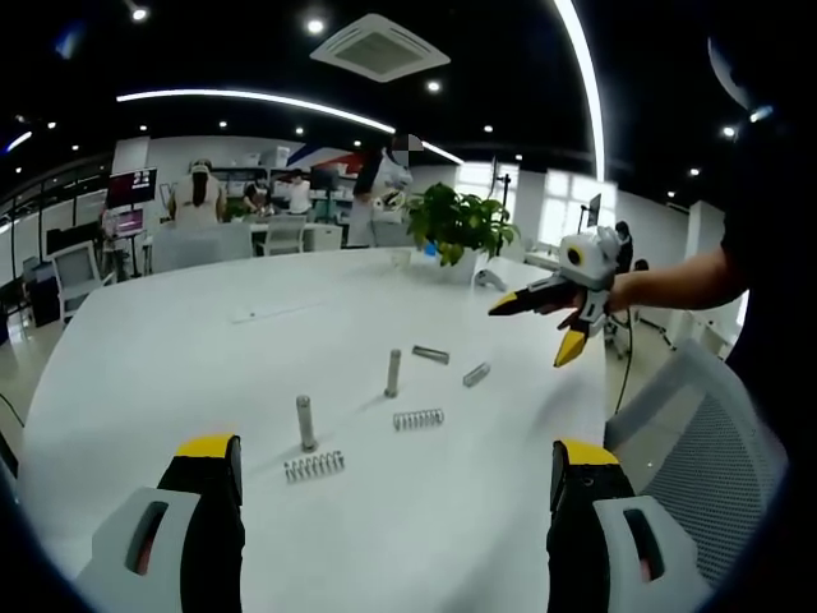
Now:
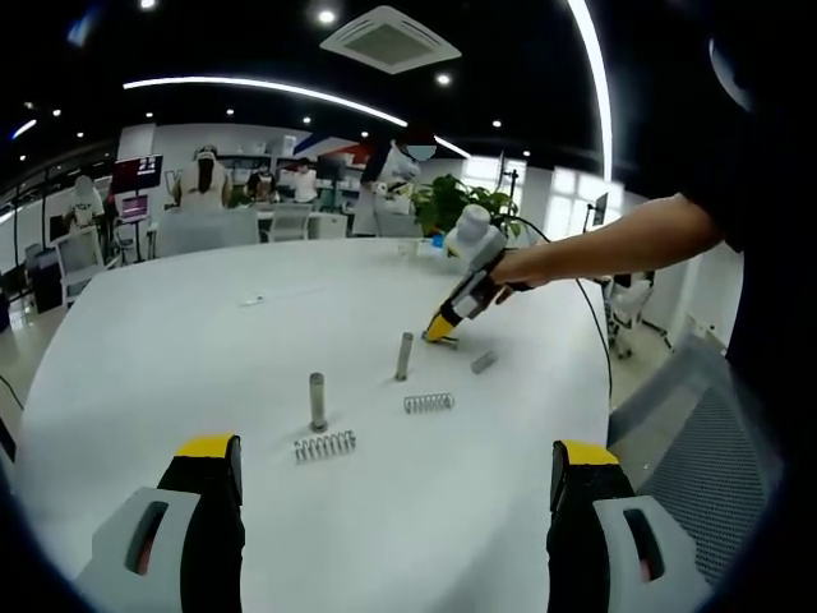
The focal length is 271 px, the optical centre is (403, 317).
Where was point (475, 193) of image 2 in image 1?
[466, 201]
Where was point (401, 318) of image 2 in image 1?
[393, 333]
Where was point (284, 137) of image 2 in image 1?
[277, 148]
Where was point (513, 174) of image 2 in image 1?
[506, 178]
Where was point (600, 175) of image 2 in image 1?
[593, 176]
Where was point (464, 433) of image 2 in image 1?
[454, 449]
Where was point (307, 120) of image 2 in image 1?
[299, 131]
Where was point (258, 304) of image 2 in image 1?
[251, 321]
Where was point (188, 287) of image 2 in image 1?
[182, 305]
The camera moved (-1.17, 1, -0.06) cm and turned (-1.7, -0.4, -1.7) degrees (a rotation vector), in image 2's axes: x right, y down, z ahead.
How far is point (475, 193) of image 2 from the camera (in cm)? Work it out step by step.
In image 1: (466, 201)
Lens distortion: too large to triangulate
Estimated depth ≈ 80.9 cm
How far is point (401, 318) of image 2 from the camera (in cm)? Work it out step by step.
In image 1: (393, 333)
Lens distortion: small
Without the rotation = (393, 333) rotated by (1.7, 0.4, 1.7) degrees = (395, 325)
Disparity in y = 325 - 318 = 7 px, too small to triangulate
Estimated depth ≈ 47.8 cm
